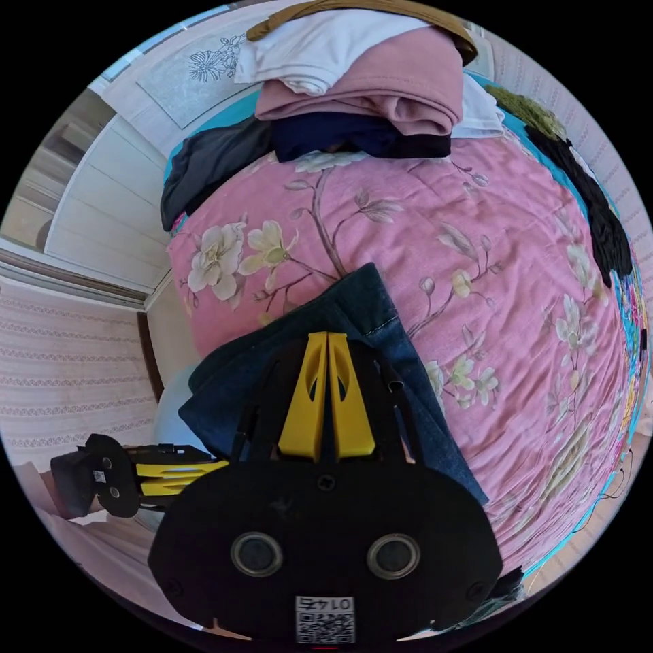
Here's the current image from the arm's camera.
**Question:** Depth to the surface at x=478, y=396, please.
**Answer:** Roughly 0.165 m.

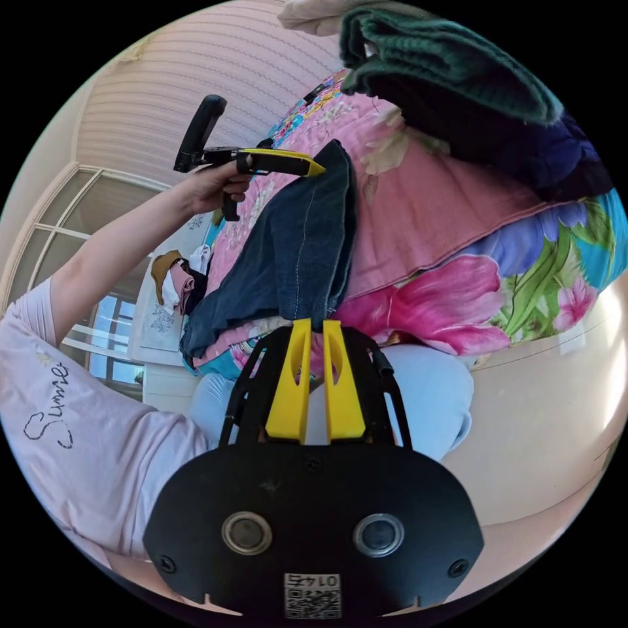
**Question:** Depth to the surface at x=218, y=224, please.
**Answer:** Roughly 1.377 m.

